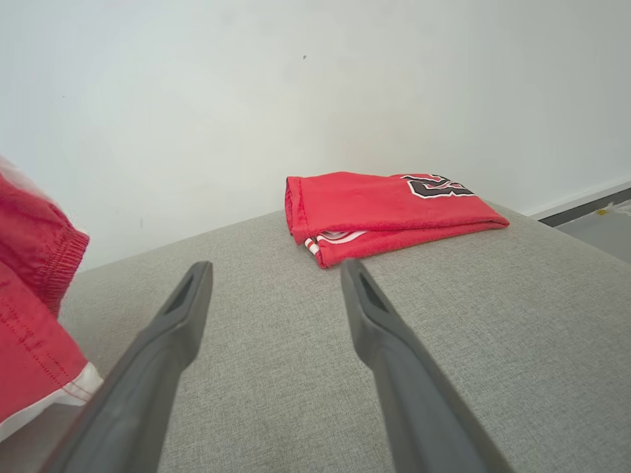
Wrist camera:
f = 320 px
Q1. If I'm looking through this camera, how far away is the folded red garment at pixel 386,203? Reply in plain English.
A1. Seen from the camera, the folded red garment at pixel 386,203 lies at a depth of 14.5 inches.

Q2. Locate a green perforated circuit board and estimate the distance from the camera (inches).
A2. I can't spot any green perforated circuit board.

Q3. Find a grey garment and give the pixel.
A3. I can't see the grey garment here.

